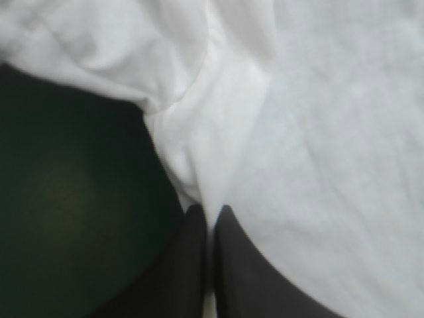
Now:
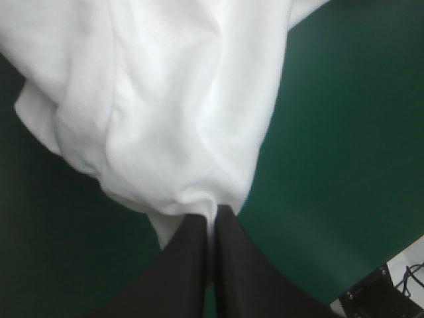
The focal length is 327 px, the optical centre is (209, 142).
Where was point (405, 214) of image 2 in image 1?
out of view
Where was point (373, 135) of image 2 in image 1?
out of view
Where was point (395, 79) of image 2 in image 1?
out of view
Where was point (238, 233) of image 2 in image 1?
on the gripper
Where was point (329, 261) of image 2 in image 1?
out of view
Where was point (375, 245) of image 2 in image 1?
out of view
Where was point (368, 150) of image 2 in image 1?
out of view
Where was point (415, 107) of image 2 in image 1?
out of view
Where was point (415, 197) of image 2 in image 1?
out of view
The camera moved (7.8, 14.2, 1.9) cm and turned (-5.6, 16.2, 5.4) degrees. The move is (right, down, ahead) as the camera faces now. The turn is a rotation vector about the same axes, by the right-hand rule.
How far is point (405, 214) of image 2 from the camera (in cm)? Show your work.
Match in image 1: out of view, so can't triangulate
Estimated depth ≈ 28.0 cm
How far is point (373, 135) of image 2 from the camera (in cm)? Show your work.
Match in image 1: out of view, so can't triangulate
Estimated depth ≈ 24.5 cm
